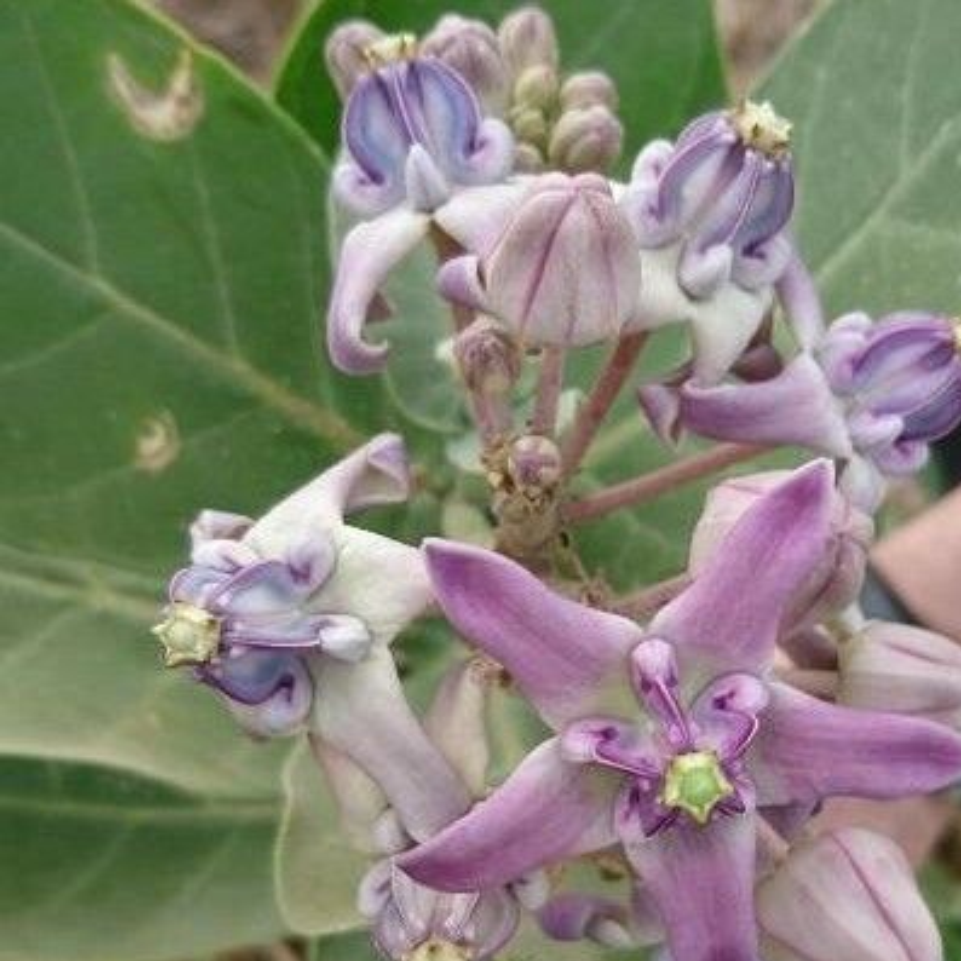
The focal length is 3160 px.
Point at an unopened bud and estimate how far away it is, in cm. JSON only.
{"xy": [850, 928], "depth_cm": 24.9}
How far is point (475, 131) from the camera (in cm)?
26.1
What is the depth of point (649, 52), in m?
0.327
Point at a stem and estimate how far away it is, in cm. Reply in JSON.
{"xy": [662, 480], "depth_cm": 26.8}
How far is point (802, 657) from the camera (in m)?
0.262
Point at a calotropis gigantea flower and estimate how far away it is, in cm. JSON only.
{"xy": [669, 734], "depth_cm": 23.0}
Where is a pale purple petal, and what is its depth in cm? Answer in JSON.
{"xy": [848, 751], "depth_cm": 23.2}
